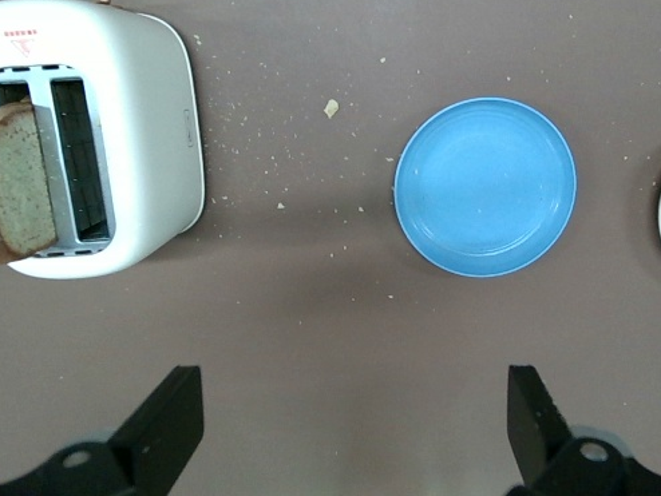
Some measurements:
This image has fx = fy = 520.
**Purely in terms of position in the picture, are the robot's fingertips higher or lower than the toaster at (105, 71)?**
Lower.

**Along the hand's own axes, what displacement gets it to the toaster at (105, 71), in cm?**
20.7 cm to the left, 12.5 cm up, 24.1 cm forward.

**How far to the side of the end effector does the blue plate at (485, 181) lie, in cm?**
11.6 cm to the right.

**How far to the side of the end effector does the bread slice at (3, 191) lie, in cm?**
25.6 cm to the left.

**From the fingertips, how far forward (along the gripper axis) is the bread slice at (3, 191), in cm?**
19.3 cm.

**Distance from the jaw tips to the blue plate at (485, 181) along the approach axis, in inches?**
16.5 in.

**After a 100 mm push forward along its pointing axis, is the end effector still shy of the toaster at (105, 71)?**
Yes.

